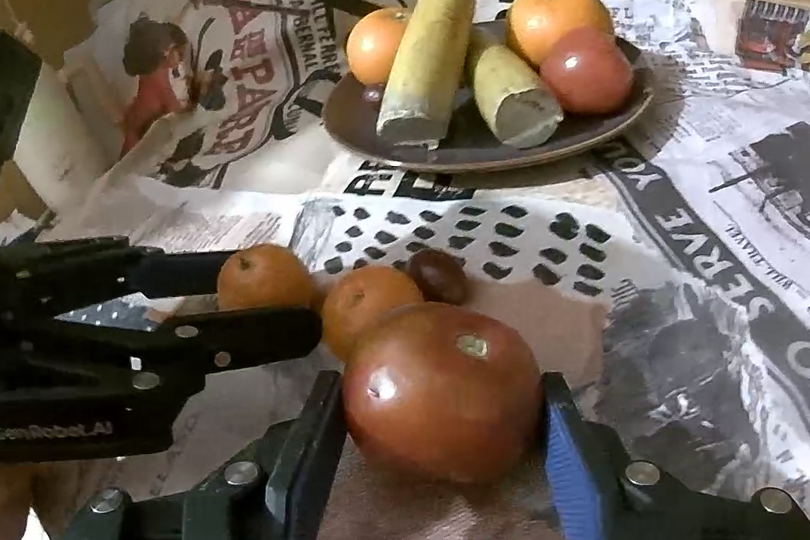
Would tapping the white roll from the left move it closer to the middle of the image?
A: yes
B: no
A: yes
If something moved straight from the lens to each object at the same pace, which trip, to the big red tomato located at <443, 391> or the white roll, would be quicker?
A: the white roll
B: the big red tomato
B: the big red tomato
Would the white roll be cut away before the middle if you cropped the photo bit by bit from its left side?
A: yes
B: no
A: yes
Suppose a depth sensor's output is colored so far things are bright and near things are dark. Which of the white roll or the big red tomato located at <443, 391> shows up darker?
A: the white roll
B: the big red tomato
B: the big red tomato
